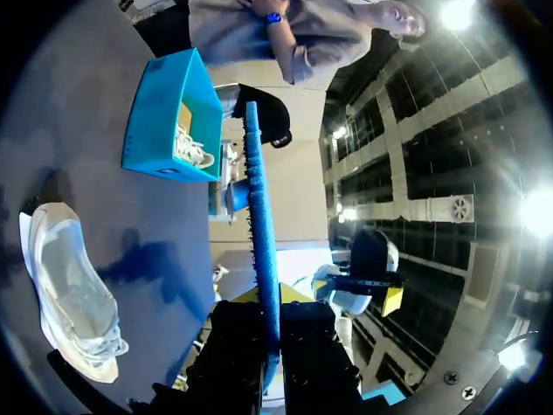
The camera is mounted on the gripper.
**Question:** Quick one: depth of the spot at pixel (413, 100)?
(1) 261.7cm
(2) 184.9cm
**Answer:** 1

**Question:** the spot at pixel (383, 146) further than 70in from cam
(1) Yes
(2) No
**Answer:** 1

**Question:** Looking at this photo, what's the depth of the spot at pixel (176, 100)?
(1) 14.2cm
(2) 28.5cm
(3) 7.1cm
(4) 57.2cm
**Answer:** 2

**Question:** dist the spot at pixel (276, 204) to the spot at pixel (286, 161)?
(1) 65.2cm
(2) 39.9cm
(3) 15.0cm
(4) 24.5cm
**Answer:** 1

